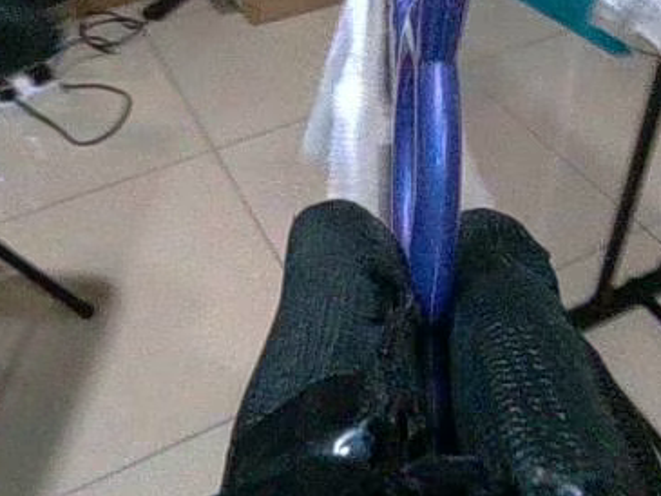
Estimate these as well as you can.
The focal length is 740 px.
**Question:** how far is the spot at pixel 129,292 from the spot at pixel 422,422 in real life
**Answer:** 43.3in

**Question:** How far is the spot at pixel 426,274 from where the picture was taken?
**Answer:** 3.2in

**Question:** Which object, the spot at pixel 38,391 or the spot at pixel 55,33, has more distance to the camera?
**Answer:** the spot at pixel 38,391

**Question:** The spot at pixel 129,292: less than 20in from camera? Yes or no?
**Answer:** no

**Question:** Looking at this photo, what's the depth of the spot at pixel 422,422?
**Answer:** 2.7in

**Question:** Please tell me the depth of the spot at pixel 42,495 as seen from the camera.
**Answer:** 37.3in

